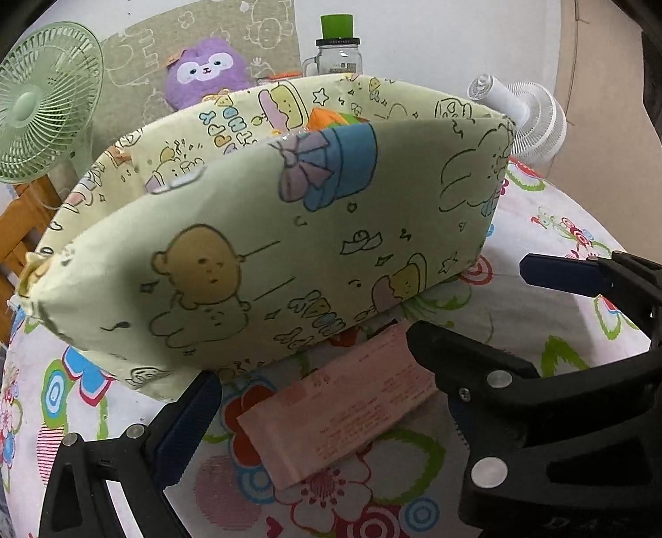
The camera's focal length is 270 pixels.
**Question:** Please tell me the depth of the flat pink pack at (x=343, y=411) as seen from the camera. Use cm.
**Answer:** ~10.0 centimetres.

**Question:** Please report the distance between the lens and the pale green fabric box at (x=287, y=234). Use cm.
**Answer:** ~6.9 centimetres.

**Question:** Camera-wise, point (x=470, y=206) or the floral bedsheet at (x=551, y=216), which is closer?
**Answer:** Point (x=470, y=206).

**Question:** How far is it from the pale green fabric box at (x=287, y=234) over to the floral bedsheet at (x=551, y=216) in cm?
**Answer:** ~26.6 centimetres.

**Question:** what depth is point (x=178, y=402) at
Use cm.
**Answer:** ~7.5 centimetres.

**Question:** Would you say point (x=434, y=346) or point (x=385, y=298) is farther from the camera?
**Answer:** Point (x=385, y=298).

